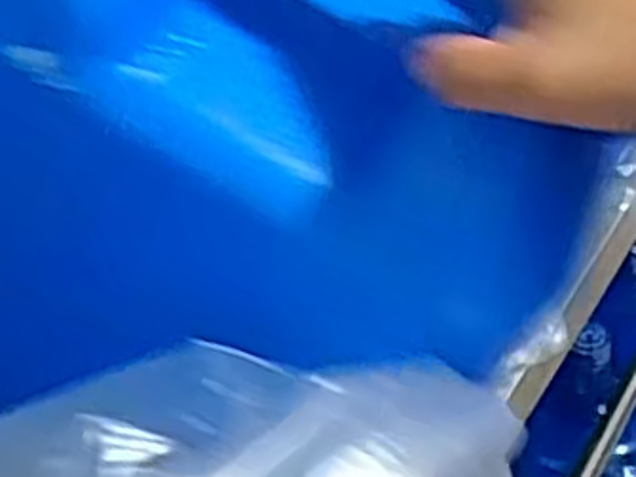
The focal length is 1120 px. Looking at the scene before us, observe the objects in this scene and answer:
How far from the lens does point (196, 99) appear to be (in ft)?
1.294

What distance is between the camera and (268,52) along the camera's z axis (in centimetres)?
39.9

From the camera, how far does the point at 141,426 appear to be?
31.4 centimetres

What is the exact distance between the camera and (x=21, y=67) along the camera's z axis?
38.3cm

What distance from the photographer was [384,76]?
42.5cm

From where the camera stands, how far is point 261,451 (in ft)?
0.993
